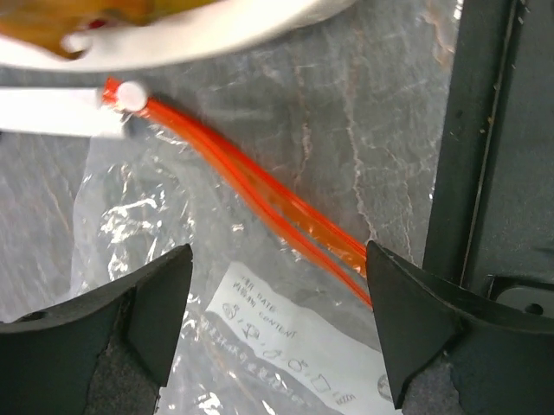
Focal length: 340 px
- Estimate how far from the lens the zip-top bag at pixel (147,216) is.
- Approx. 9.2 in.
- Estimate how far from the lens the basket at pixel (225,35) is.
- Approx. 3.4 in.
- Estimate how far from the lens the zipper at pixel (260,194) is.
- Approx. 7.3 in.
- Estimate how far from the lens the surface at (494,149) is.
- Approx. 5.6 in.
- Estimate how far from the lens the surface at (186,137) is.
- Approx. 7.5 in.
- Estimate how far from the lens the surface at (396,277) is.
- Approx. 4.3 in.
